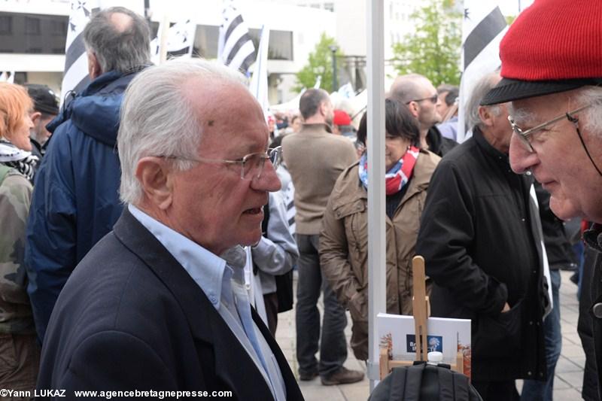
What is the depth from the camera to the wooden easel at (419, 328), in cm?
235.5
